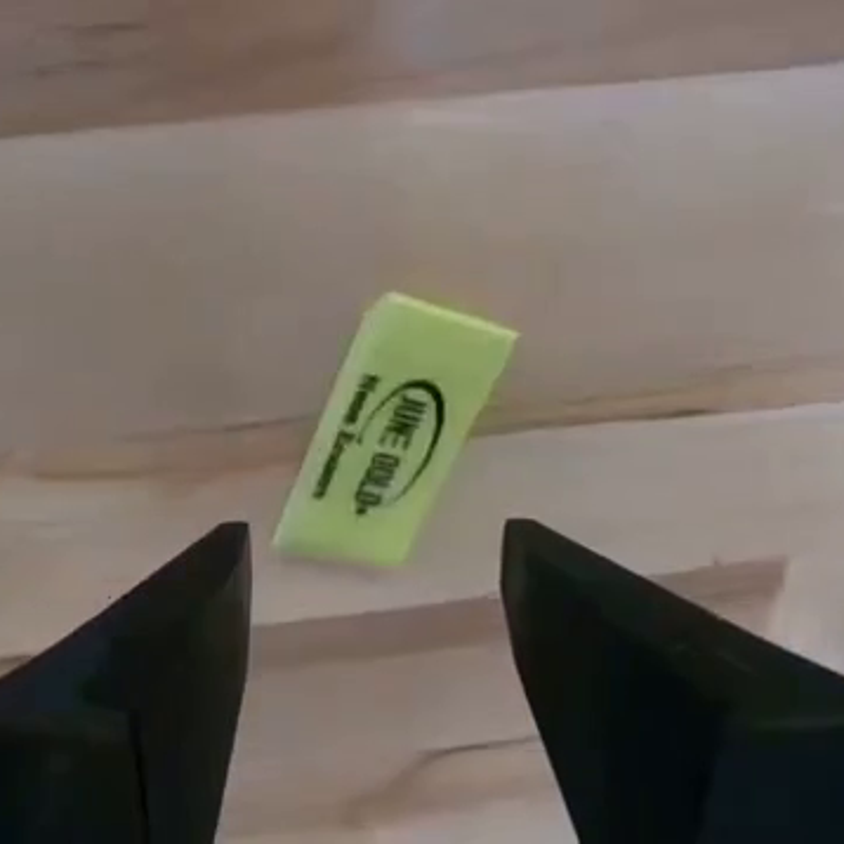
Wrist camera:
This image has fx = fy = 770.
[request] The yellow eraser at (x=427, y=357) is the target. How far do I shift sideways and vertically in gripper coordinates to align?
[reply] 6 millimeters to the right, then 25 millimeters up.
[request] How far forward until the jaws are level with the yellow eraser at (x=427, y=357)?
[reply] 14 millimeters.
